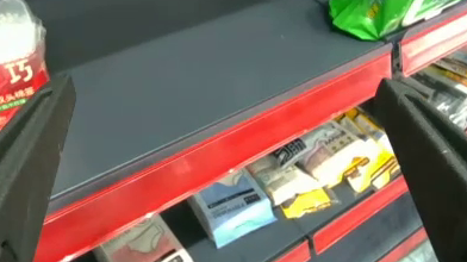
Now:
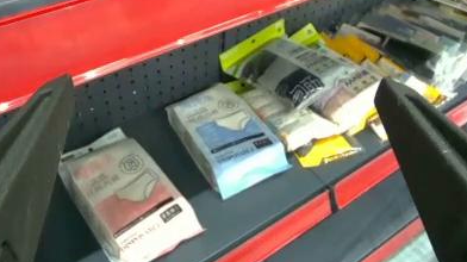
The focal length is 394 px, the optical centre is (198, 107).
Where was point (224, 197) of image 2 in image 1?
[218, 246]
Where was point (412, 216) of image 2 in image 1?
[393, 243]
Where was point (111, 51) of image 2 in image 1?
[139, 209]
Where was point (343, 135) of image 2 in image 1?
[323, 188]
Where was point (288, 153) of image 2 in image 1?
[274, 207]
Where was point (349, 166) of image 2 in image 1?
[327, 216]
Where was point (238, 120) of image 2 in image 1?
[232, 177]
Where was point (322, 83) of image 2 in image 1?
[304, 145]
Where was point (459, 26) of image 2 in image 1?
[430, 83]
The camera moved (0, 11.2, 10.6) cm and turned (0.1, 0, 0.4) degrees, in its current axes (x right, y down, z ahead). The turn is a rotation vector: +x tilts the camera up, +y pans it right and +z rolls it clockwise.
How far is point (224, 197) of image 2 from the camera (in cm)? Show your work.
Same point in image 1: (218, 246)
Lens distortion: small
Without the rotation = (218, 246) rotated by (-0.1, 0, -0.4) degrees = (219, 247)
Shift in y = 247 - 197 = 50 px
Pixels from centre = 247 - 107 = 140 px
Depth = (focal length × move down - pixels from centre × move ahead) / shift = (394 × 11.2 - 140 × 10.6) / 50 = (4412.8 - 1484) / 50 = 2928.8 / 50 = 58.6 cm
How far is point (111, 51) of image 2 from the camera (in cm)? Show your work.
Same point in image 1: (139, 209)
Lens distortion: small
Without the rotation = (139, 209) rotated by (-0.1, 0, -0.4) degrees = (140, 210)
Shift in y = 210 - 51 = 159 px
Pixels from centre = 210 - 107 = 103 px
Depth = (focal length × move down - pixels from centre × move ahead) / shift = (394 × 11.2 - 103 × 10.6) / 159 = (4412.8 - 1091.8) / 159 = 3321 / 159 = 20.9 cm
